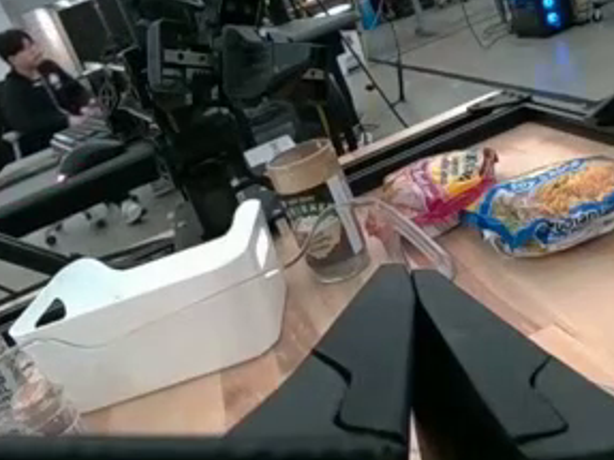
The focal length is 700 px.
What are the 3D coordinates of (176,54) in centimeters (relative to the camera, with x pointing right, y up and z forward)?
(-10.9, 14.8, 58.1)

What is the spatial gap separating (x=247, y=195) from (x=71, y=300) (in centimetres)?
23.6

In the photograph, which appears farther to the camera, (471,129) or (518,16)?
(518,16)

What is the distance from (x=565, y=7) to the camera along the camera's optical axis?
14.906 feet

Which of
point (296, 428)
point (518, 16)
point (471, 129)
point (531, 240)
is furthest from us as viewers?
point (518, 16)

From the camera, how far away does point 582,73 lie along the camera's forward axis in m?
3.62

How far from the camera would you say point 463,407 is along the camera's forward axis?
0.07 meters

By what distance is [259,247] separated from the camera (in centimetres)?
55.5

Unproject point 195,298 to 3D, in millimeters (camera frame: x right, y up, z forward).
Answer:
(-79, -48, 511)

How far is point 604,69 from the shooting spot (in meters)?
3.52

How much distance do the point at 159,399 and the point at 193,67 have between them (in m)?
0.27

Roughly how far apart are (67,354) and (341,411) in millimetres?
506

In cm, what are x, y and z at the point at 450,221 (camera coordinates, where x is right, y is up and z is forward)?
(12.4, 0.8, 59.2)

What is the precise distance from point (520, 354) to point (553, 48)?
4622 mm

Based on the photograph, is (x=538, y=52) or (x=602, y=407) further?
(x=538, y=52)

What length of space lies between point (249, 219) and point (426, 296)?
0.51 m

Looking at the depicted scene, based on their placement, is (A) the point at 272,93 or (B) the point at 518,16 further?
(B) the point at 518,16

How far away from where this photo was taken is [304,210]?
58.0 centimetres

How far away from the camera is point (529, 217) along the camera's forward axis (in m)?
0.48

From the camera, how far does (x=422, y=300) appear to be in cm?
9.0

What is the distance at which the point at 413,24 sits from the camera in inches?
199.16

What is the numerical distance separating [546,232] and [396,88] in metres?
3.95

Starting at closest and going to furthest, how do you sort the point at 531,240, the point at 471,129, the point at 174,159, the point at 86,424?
the point at 531,240
the point at 86,424
the point at 174,159
the point at 471,129
